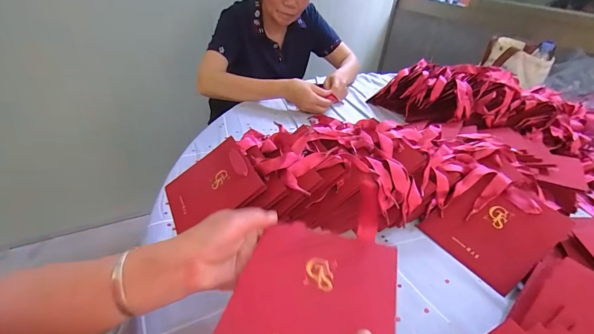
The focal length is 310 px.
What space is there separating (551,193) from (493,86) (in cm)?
31.5

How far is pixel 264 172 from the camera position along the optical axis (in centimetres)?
43.8

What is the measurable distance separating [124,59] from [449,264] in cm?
72.8

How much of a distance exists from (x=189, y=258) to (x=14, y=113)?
32.73 inches

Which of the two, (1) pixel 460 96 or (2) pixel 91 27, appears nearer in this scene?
(2) pixel 91 27

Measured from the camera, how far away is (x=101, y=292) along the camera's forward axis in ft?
0.95

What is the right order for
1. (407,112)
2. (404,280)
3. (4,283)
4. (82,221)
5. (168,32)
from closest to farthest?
(4,283), (404,280), (168,32), (407,112), (82,221)

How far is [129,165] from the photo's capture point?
0.98 m

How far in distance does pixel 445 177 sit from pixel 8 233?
121.2 centimetres

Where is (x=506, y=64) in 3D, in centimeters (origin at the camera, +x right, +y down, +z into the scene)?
(68.5, -33.5, 100.6)

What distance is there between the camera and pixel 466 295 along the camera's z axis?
396mm

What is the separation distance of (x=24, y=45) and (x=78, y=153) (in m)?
0.34

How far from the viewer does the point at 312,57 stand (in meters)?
1.18

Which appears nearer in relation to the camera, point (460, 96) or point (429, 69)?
point (460, 96)

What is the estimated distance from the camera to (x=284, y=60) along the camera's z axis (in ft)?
3.68

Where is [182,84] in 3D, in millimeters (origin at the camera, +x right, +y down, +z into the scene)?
(-283, -204, 760)

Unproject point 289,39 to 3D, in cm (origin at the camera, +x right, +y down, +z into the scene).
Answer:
(-2.8, -46.4, 111.8)

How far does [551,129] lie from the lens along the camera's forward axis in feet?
2.26

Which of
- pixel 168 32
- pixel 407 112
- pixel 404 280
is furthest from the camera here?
pixel 407 112

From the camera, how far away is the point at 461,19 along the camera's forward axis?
4.938 feet

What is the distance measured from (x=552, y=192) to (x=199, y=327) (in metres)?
0.60

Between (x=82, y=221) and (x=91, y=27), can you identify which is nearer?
(x=91, y=27)

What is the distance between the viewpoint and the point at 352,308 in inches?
10.29
